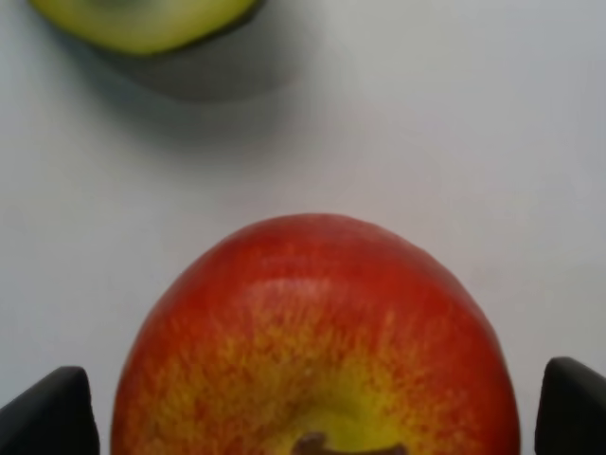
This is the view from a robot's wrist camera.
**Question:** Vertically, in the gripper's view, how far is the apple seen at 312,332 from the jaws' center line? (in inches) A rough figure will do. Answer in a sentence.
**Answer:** In the wrist view, the vertical jog that puts the tool tip in line with the apple seen at 312,332 is 1 inch up.

